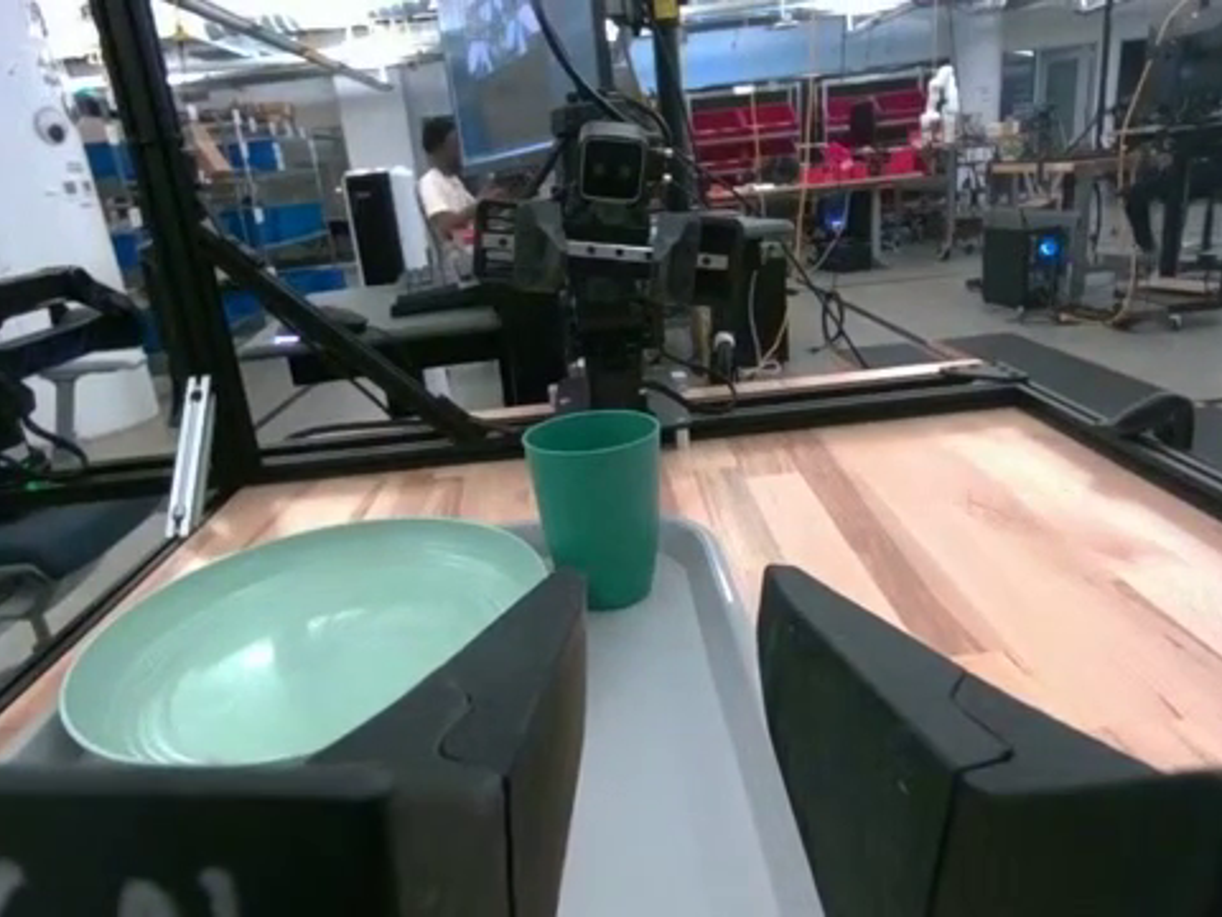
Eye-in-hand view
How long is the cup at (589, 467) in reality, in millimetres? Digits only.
118
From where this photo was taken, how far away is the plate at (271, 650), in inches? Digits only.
18.7
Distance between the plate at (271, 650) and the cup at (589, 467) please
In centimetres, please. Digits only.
21.7
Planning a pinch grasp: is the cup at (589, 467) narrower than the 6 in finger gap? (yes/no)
yes
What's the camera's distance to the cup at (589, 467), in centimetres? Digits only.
43.8
